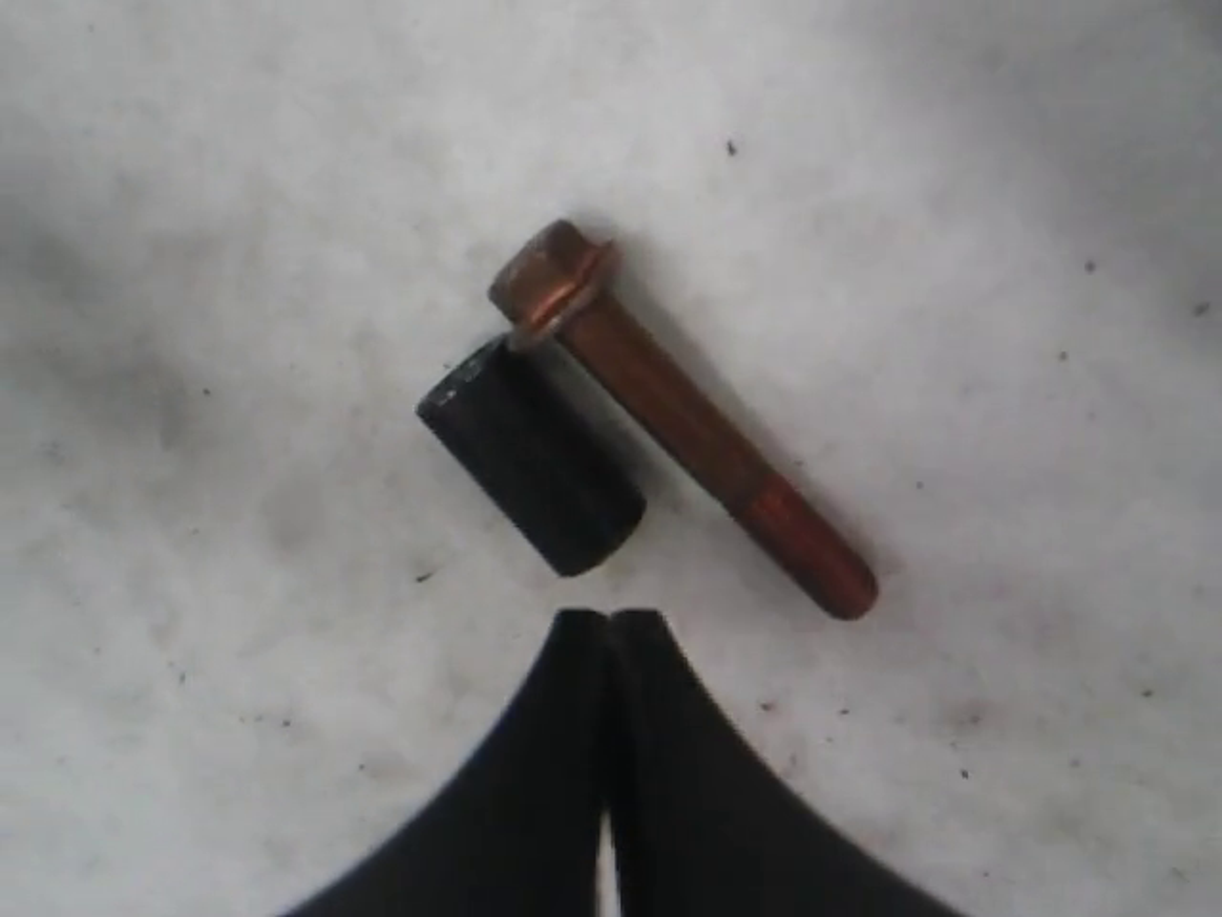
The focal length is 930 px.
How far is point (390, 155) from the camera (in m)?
0.136
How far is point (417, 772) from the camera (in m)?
0.191
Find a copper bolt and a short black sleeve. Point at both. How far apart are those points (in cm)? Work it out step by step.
Copper bolt: at (669, 421), depth ~ 13.2 cm
Short black sleeve: at (535, 459), depth ~ 13.6 cm
Gap in the image plane ~ 2.0 cm
Depth gap = 13.6 - 13.2 = 0.4 cm
Straight-line distance = sqrt(gap in the image plane**2 + depth gap**2) = sqrt(2.0**2 + 0.4**2) = 2.0 cm
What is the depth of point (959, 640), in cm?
15.2
